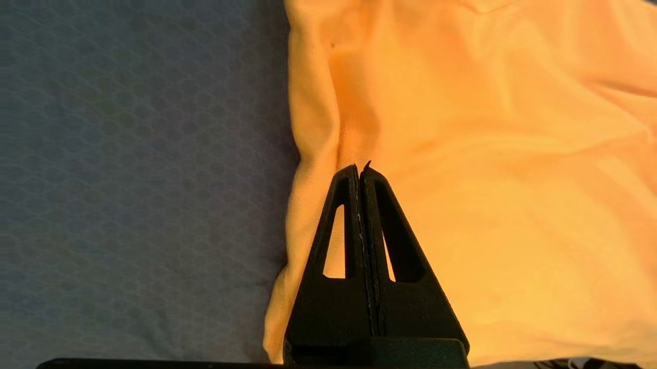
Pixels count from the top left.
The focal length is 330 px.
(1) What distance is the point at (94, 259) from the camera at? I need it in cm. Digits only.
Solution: 15.1
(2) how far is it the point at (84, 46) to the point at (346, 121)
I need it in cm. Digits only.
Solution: 11.3
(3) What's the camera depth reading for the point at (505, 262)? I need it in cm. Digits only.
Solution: 20.8
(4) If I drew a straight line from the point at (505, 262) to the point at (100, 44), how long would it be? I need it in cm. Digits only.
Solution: 24.1
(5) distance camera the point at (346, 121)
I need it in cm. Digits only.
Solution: 16.0
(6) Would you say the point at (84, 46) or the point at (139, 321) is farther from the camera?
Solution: point at (139, 321)
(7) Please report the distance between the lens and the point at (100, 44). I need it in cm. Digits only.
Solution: 13.5
